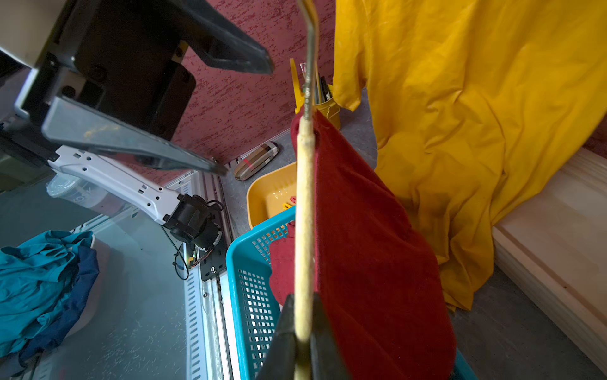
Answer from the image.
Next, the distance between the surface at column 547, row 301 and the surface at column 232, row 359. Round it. ~51 cm
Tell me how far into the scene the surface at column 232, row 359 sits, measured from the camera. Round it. ~40 cm
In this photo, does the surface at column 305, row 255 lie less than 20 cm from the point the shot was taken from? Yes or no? yes
